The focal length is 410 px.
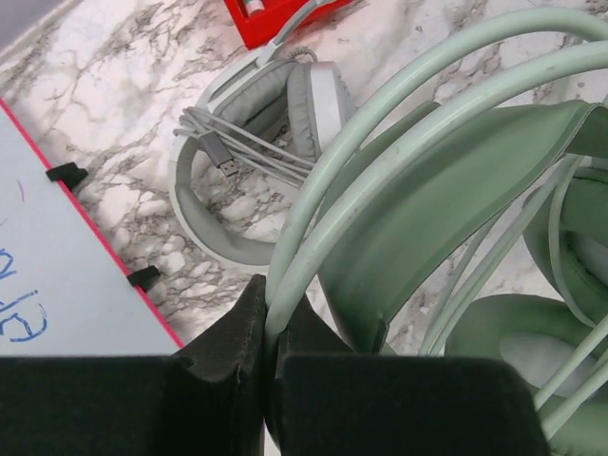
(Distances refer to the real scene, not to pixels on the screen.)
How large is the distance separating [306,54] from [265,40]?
0.157 ft

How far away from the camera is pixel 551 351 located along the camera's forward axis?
8.23 inches

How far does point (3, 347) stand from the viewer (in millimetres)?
336

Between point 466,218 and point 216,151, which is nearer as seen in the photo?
point 466,218

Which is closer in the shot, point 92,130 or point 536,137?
point 536,137

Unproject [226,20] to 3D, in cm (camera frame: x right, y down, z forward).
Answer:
(-8.9, -23.8, 47.0)

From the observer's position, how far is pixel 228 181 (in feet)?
1.46

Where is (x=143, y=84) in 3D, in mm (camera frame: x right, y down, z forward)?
(-187, -168, 477)

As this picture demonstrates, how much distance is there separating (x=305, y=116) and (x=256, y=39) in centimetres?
14.5

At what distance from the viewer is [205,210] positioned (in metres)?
0.41

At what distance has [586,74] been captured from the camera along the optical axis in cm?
40.1

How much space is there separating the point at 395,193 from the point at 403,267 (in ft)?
0.07

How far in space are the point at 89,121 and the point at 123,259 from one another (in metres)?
0.17

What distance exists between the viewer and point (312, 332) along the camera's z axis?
9.0 cm

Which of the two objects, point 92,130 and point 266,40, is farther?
point 92,130

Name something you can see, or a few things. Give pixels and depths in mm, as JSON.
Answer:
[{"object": "grey-white headphones", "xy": [253, 142], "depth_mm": 362}, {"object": "mint-green headphones", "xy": [463, 180], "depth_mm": 100}]

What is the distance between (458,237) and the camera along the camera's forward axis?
9.7 centimetres

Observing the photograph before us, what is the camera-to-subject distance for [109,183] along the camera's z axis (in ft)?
1.53
